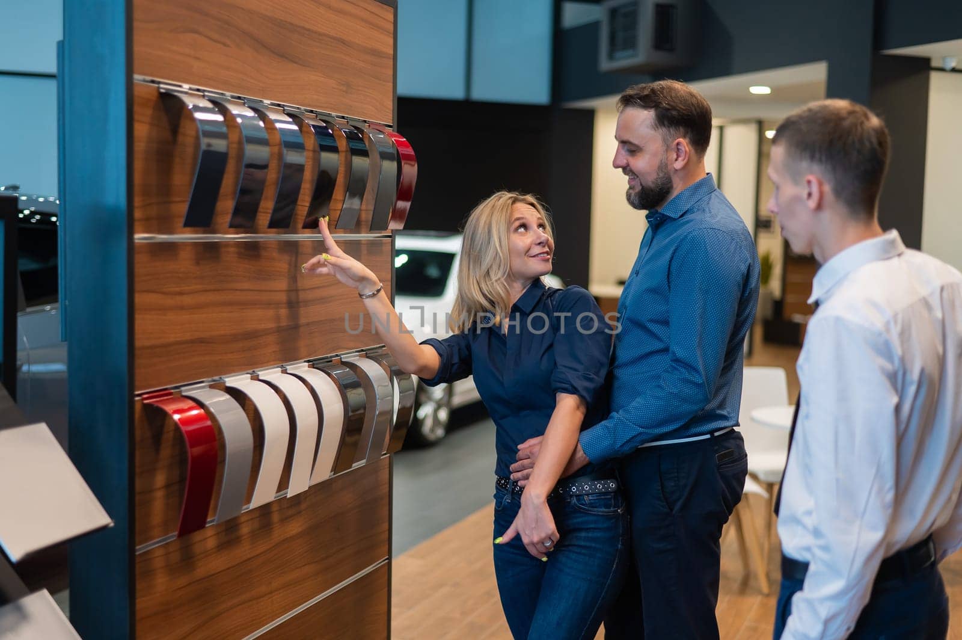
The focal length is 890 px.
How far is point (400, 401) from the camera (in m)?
2.42
